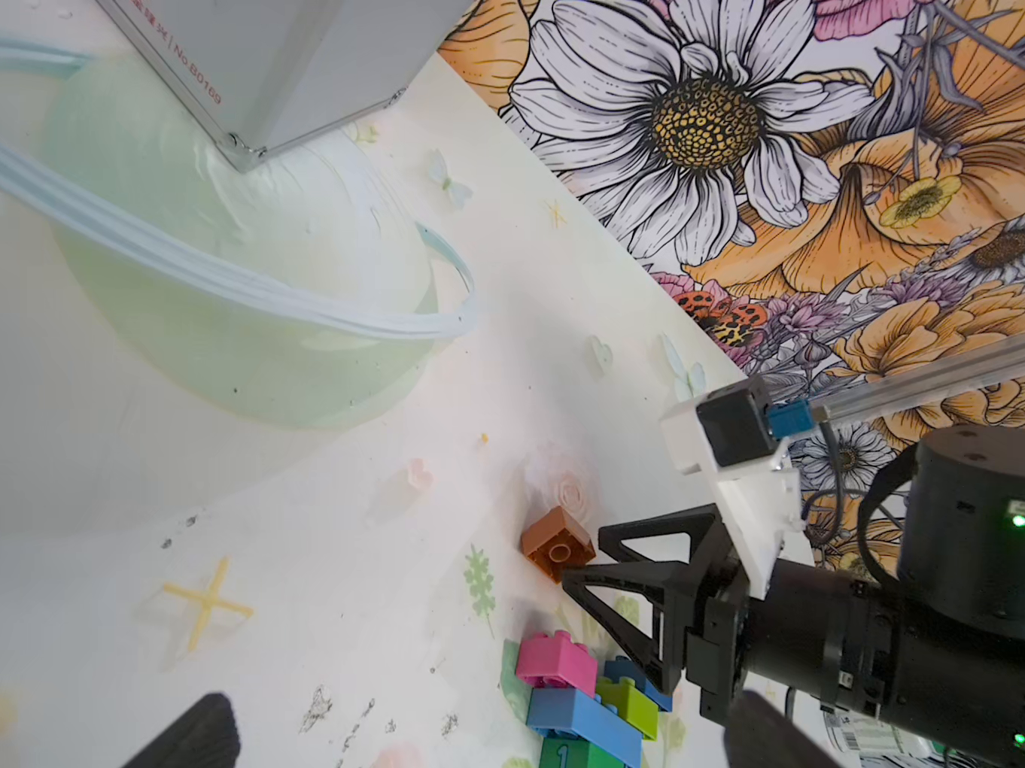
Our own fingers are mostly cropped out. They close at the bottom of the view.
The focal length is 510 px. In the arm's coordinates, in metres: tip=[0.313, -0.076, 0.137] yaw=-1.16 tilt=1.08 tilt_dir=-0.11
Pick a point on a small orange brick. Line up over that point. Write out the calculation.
Small orange brick: at (554, 540)
Spot straight below the gripper: (237, 696)
Gap right in the picture ≈ 0.172 m
Gap up in the picture ≈ 0.076 m
Picture right, in the arm's axes = (cos(yaw), sin(yaw)) = (cos(-1.16), sin(-1.16)) = (0.399, -0.917)
Picture up, in the arm's axes = (-sin(yaw), cos(yaw)) = (0.917, 0.399)
Move = gap right · picture right + gap up · picture up = 0.172 · (0.399, -0.917) + 0.076 · (0.917, 0.399) = (0.138, -0.127) m
New position = tip + move = (0.313, -0.076) + (0.138, -0.127) = (0.451, -0.203) m
Length of the move = √(0.138² + (-0.127)²) = 0.188 m
Already lined up (within 0.02 m)? 0.188 ≥ 0.02, so no
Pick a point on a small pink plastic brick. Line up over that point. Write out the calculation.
Small pink plastic brick: at (554, 663)
Spot straight below the gripper: (237, 696)
Gap right in the picture ≈ 0.153 m
Gap up in the picture ≈ 0.010 m
Picture right, in the arm's axes = (cos(yaw), sin(yaw)) = (cos(-1.16), sin(-1.16)) = (0.399, -0.917)
Picture up, in the arm's axes = (-sin(yaw), cos(yaw)) = (0.917, 0.399)
Move = gap right · picture right + gap up · picture up = 0.153 · (0.399, -0.917) + 0.010 · (0.917, 0.399) = (0.070, -0.136) m
New position = tip + move = (0.313, -0.076) + (0.070, -0.136) = (0.383, -0.212) m
Length of the move = √(0.070² + (-0.136)²) = 0.153 m
Already lined up (within 0.02 m)? 0.153 ≥ 0.02, so no
